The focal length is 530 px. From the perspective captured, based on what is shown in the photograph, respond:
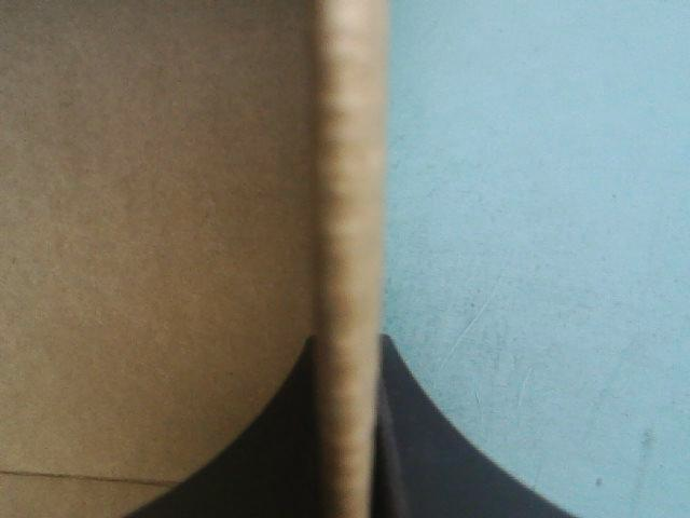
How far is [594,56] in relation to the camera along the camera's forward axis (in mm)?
378

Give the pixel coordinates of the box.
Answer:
(151, 217)

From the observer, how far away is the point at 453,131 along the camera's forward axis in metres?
0.37

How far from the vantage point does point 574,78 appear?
1.228 feet

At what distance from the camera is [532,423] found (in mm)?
311

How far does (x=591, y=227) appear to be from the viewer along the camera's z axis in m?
0.34

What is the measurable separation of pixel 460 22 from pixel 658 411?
0.941 feet

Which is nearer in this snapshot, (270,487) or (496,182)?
(270,487)

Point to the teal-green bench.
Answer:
(539,217)

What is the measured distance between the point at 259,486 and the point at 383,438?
2.2cm

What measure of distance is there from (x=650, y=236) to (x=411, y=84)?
186 mm

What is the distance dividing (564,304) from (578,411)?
6.2 cm

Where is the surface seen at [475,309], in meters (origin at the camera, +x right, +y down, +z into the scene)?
(0.082, 0.047, 0.332)

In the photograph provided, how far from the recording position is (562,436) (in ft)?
1.01

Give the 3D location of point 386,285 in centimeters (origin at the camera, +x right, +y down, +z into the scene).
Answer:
(2.7, 3.3, 34.0)

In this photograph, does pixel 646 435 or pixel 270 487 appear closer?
pixel 270 487

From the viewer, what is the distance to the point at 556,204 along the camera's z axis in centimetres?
34.8

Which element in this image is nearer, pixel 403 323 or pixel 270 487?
pixel 270 487

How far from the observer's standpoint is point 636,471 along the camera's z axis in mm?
299
